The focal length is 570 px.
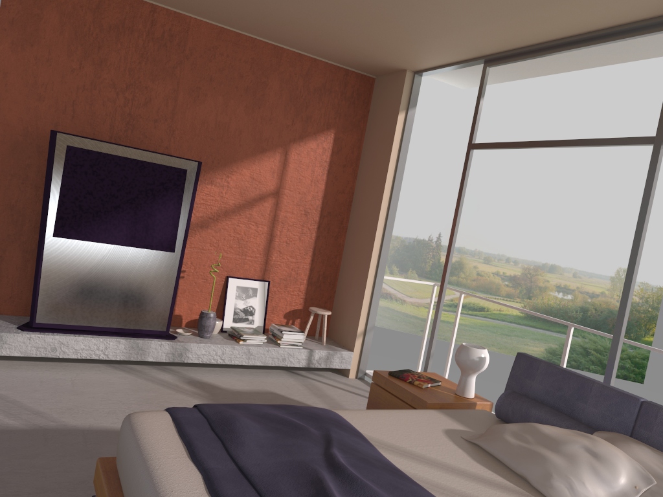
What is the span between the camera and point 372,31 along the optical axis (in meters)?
4.77

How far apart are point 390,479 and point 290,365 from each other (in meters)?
3.31

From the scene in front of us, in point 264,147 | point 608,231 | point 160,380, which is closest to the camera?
point 160,380

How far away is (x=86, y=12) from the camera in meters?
4.82

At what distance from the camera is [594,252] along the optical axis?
69.7 feet

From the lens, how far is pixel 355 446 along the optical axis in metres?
2.55

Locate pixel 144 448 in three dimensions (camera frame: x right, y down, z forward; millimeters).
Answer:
(-726, 778, 2230)

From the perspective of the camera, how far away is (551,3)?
3630 millimetres

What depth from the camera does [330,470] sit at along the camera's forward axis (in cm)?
223

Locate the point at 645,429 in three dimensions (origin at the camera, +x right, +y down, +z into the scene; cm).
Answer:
(155, 89, 284)

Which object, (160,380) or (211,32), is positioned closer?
(160,380)

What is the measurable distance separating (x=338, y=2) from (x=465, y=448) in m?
3.23

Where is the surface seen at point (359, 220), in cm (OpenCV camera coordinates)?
(29, -30, 610)

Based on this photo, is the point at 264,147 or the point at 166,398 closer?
the point at 166,398

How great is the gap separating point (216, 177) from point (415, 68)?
221cm

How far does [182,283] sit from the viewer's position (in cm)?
551

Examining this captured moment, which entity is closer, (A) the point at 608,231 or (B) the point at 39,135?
(B) the point at 39,135

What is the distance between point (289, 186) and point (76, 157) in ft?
6.82

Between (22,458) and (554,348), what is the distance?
21204 millimetres

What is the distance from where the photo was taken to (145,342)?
4839 millimetres

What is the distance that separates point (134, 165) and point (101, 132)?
53 centimetres

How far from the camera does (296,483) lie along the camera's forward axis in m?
2.09

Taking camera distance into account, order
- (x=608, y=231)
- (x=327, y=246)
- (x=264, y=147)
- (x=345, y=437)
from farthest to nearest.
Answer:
(x=608, y=231) > (x=327, y=246) > (x=264, y=147) > (x=345, y=437)
